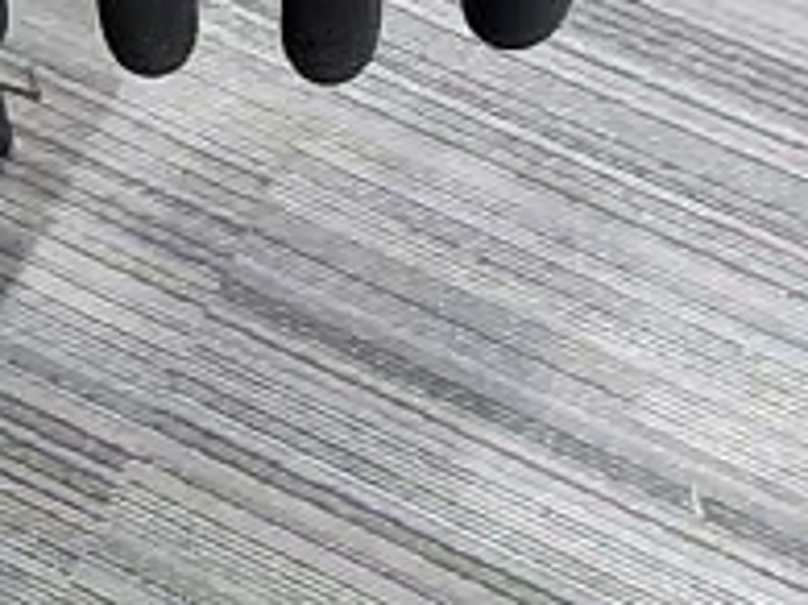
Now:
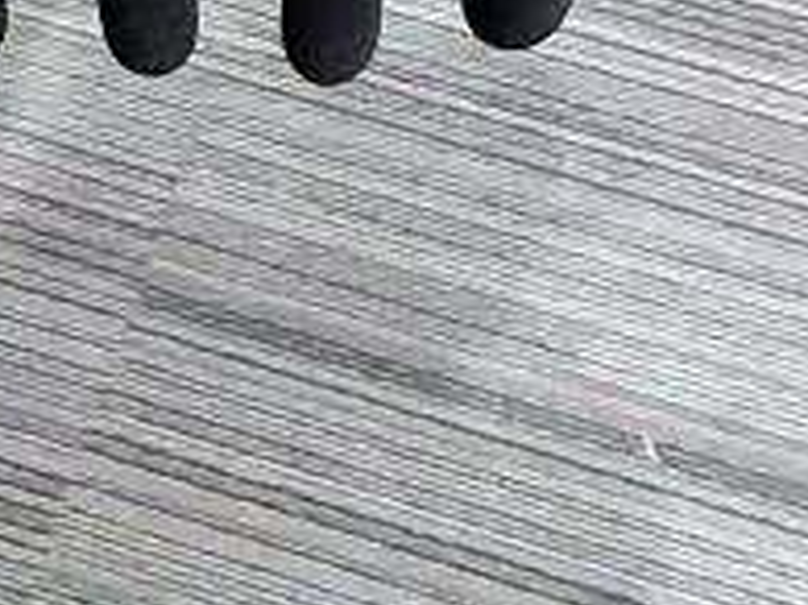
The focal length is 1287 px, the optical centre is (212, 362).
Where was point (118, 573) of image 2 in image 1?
[166, 550]
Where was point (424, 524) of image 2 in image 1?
[466, 543]
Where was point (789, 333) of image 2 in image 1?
out of view
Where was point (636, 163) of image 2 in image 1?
[710, 224]
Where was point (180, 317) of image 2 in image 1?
[256, 312]
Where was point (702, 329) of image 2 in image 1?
[759, 392]
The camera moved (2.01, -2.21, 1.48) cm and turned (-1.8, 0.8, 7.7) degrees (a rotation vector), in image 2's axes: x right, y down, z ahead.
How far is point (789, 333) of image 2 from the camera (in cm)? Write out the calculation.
In image 1: out of view, so can't triangulate
Depth by eye ≈ 55.3 cm
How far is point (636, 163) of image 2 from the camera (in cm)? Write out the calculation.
In image 1: (710, 224)
Lens distortion: small
Without the rotation = (710, 224) rotated by (1.8, -0.8, -7.7) degrees = (666, 120)
Shift in y = 120 - 163 = -43 px
Pixels from centre = 120 - 362 = -242 px
Depth = (focal length × move down - pixels from centre × move ahead) / shift = (1287 × (-2.21) - (-242) × 1.48) / (-43) = (-2844.27 - (-358.16)) / (-43) = -2486.11 / (-43) = 57.8 cm
